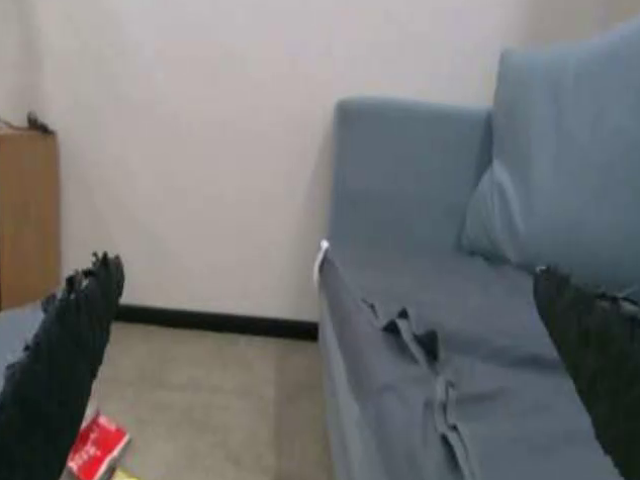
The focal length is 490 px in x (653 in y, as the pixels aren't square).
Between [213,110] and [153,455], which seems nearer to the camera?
[153,455]

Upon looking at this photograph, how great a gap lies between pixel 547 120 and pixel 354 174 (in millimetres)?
485

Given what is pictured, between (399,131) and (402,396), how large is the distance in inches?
37.07

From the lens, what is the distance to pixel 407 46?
1517 mm

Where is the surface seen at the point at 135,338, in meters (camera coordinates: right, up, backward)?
(-0.557, -0.222, -1.446)

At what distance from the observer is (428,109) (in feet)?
4.56

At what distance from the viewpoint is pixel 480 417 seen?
1.584 feet

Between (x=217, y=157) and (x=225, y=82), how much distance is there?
0.554 ft

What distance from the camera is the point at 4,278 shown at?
3.844ft

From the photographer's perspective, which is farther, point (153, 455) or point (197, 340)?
point (197, 340)

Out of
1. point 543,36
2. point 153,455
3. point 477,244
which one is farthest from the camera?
point 543,36

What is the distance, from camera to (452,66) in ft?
5.04

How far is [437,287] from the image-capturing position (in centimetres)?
90.4

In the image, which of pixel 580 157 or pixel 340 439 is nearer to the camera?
pixel 340 439

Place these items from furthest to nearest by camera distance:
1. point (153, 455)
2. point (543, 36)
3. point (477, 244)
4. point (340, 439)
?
point (543, 36)
point (477, 244)
point (153, 455)
point (340, 439)

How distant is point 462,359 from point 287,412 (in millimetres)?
683

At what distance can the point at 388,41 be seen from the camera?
1511mm

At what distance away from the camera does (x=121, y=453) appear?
0.95m

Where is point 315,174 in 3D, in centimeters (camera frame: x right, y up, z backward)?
(-1.5, 15.1, -154.4)

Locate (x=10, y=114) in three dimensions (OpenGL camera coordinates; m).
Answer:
(-0.938, 0.286, -1.445)

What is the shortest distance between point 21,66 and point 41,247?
42.2cm

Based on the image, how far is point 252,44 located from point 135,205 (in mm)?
512

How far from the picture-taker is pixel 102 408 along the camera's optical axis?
1085 mm
